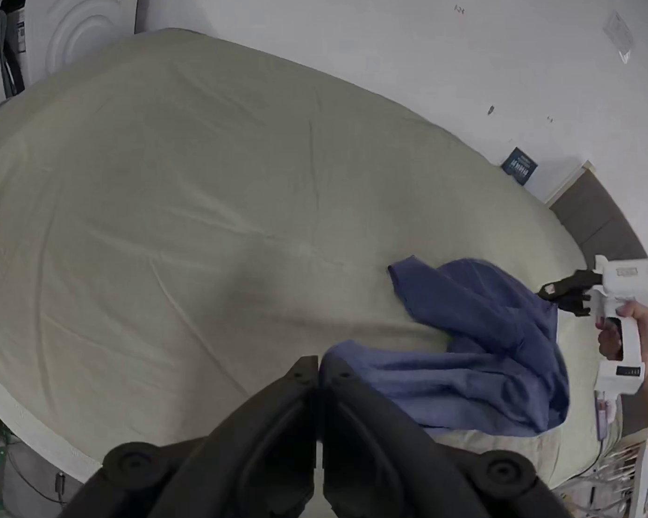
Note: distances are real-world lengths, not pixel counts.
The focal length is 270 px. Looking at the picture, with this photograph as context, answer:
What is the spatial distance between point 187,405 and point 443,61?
1195mm

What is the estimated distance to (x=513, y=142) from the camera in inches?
36.31

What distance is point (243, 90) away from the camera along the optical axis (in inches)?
20.35

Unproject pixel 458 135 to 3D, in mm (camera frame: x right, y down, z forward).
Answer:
(585, -536, 973)

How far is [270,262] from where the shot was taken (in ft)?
1.00

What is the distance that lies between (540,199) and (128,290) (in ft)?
5.40

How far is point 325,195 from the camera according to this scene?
401mm

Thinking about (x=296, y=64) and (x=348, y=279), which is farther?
(x=296, y=64)

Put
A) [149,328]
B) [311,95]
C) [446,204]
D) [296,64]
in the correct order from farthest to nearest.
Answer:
[296,64]
[311,95]
[446,204]
[149,328]

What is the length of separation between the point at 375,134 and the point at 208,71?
1.543 ft

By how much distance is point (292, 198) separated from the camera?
0.37 m

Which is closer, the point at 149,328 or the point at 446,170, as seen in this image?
the point at 149,328

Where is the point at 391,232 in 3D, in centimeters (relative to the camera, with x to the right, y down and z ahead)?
(10.8, -4.2, 41.2)

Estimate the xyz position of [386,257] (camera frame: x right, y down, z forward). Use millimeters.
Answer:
(91, -1, 377)

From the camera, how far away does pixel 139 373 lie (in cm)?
19.0

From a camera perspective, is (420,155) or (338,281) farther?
(420,155)

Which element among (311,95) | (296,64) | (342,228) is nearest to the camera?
(342,228)

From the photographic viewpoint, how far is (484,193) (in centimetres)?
67.5

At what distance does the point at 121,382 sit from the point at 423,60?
1193 millimetres

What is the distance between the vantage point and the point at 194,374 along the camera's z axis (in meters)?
0.21

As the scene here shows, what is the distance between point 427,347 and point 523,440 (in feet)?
0.88

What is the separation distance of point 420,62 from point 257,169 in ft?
2.85

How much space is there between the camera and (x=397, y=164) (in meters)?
0.55
